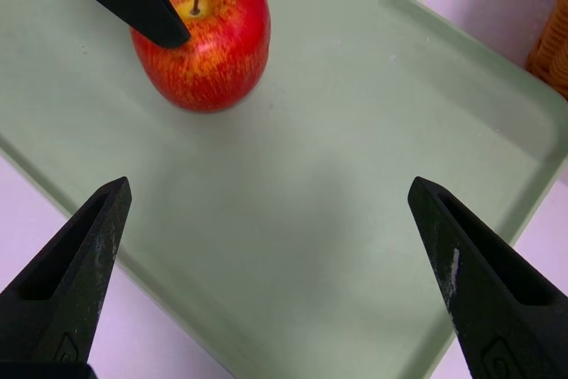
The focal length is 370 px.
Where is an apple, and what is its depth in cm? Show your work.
Location: (204, 74)
Opposite edges: (138, 56), (267, 56)
Span in pixels = 267 - 138 = 129 px
True span ~ 7.0 cm
Depth = focal length * true span / span in pixels = 370 * 7.0 / 129 = 20.1 cm
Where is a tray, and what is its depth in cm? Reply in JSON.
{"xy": [272, 249], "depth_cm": 21.9}
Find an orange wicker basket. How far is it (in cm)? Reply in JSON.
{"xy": [560, 62], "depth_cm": 22.3}
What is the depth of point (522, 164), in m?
0.238
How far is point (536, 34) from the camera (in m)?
0.269
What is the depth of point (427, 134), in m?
0.243
